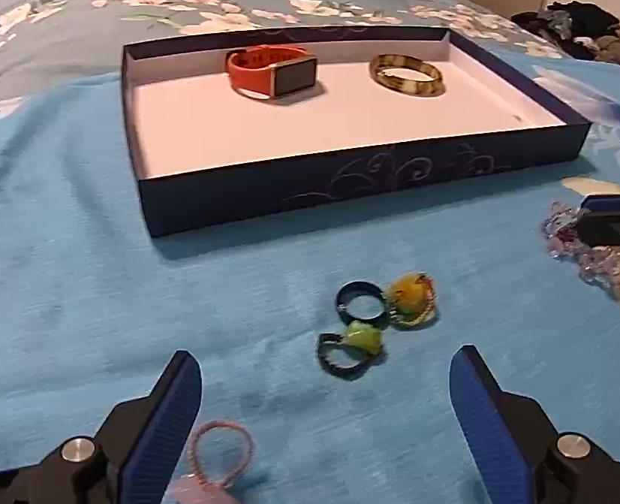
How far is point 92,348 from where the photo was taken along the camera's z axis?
0.160 metres

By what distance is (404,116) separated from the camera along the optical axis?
31.1 cm

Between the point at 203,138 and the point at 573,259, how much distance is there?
0.737 ft

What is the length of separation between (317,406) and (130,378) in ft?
0.219

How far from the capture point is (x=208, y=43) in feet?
1.074

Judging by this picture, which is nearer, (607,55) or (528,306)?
(528,306)

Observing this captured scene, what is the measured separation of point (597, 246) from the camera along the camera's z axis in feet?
0.676

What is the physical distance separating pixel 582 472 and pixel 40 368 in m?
0.172

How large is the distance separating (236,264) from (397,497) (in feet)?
0.380

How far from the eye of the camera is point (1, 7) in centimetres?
70.7

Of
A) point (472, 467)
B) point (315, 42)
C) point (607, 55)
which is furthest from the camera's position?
point (607, 55)

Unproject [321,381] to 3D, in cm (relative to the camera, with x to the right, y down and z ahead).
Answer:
(0.4, 4.6, 16.1)

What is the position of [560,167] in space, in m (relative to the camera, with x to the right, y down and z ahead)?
(0.176, -0.059, 0.288)

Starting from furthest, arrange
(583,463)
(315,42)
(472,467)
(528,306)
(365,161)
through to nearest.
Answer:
1. (315,42)
2. (365,161)
3. (528,306)
4. (472,467)
5. (583,463)

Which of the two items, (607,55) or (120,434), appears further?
(607,55)

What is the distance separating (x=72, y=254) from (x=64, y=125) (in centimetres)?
12.7

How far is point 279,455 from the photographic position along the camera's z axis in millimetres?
140

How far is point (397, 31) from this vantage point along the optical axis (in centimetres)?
37.9

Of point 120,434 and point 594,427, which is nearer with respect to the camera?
point 120,434

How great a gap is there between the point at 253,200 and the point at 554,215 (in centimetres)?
17.3

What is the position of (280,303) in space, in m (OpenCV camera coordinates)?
(-0.012, 0.021, 0.187)

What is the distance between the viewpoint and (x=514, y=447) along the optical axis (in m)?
0.074

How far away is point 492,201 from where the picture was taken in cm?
24.9
